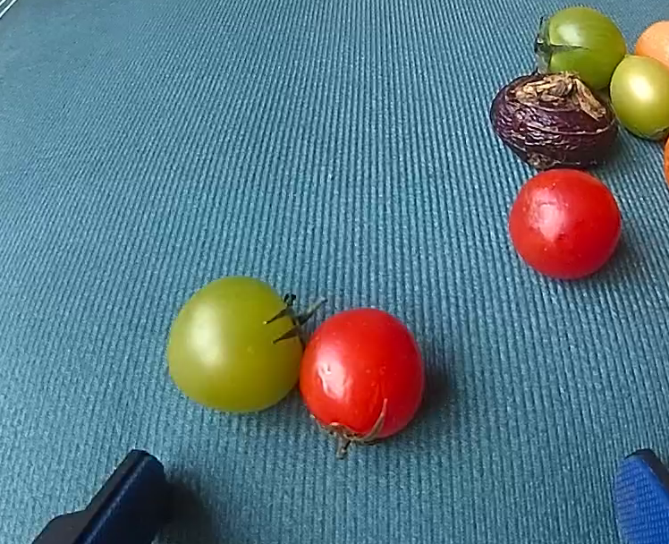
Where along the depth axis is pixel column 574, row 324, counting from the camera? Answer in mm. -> Pixel column 574, row 324 sits about 130 mm away.
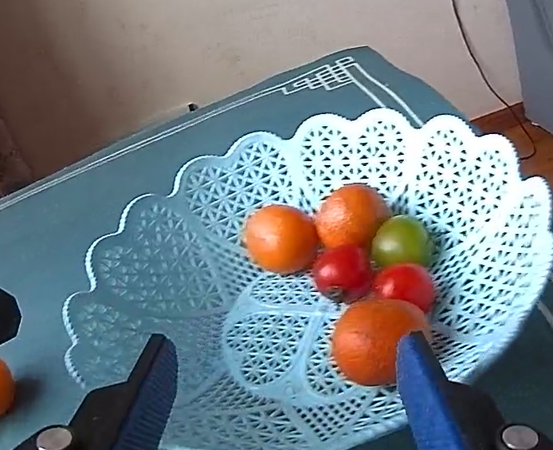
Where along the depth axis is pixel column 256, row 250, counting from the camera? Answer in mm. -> Pixel column 256, row 250 sits about 264 mm away.
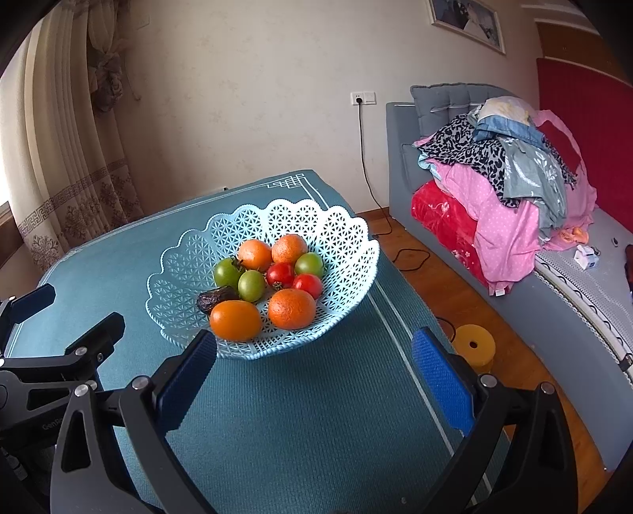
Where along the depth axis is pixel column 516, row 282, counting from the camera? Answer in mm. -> Pixel column 516, row 282 sits about 770 mm away.
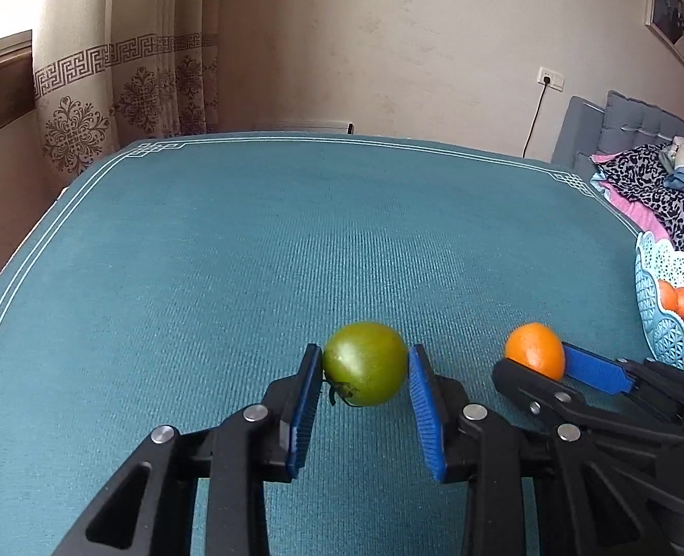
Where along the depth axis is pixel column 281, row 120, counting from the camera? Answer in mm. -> Pixel column 281, row 120 sits about 1245 mm away.
